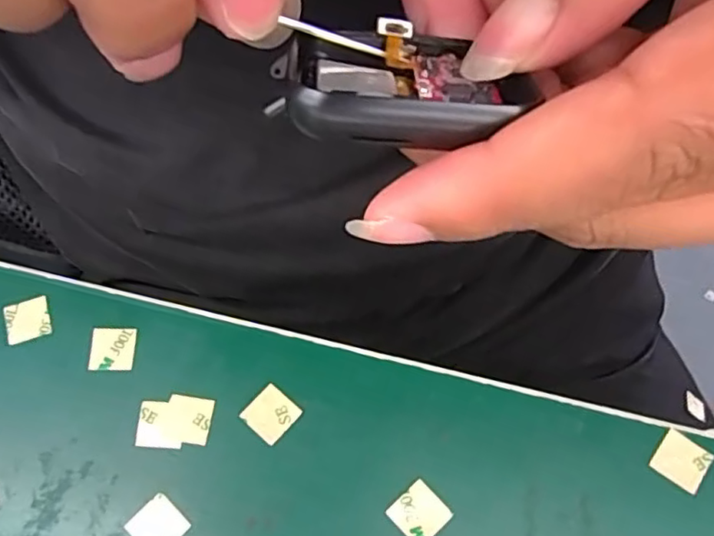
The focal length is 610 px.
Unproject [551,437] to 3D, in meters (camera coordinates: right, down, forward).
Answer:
(0.064, 0.056, 0.202)

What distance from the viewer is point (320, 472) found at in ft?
0.634

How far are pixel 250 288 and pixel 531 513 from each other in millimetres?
131

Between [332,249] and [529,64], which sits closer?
[529,64]

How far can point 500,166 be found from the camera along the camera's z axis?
0.318ft

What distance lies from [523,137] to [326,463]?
0.133 m

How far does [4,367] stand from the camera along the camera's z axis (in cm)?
20.4

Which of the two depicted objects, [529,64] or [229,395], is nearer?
[529,64]

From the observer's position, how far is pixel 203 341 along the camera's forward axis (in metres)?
0.212

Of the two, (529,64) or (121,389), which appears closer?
(529,64)

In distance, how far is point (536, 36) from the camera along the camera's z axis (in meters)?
0.113

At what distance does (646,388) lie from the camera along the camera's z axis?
379 mm

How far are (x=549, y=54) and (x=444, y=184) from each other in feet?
0.105

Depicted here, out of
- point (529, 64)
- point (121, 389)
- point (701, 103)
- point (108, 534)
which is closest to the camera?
point (701, 103)

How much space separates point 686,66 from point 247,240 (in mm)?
159

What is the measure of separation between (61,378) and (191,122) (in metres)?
0.098

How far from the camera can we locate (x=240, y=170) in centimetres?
20.5

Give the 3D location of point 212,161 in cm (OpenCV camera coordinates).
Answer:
(-4.8, -3.5, 20.4)

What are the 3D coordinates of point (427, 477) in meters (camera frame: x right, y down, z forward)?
(0.022, 0.068, 0.194)

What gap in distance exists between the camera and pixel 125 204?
0.223 metres

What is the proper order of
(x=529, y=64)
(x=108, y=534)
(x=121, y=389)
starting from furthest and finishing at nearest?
(x=121, y=389) → (x=108, y=534) → (x=529, y=64)

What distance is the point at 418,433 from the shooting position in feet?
0.654

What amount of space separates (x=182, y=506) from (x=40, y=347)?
7.7 centimetres
